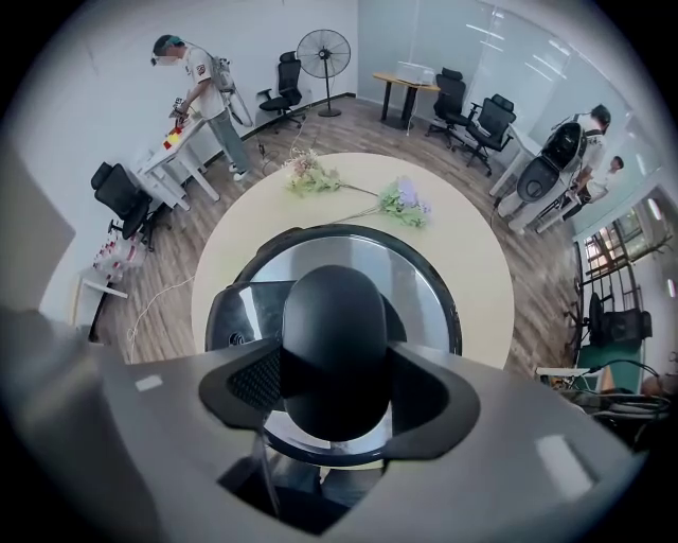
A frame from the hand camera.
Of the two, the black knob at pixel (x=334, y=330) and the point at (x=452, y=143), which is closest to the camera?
the black knob at pixel (x=334, y=330)
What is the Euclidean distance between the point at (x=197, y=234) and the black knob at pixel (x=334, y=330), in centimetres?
204.0 centimetres
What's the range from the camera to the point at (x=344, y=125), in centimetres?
201.0 centimetres
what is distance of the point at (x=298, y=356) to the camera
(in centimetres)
9.1 centimetres
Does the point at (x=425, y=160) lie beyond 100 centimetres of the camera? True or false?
true
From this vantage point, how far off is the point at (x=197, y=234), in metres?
1.392 metres
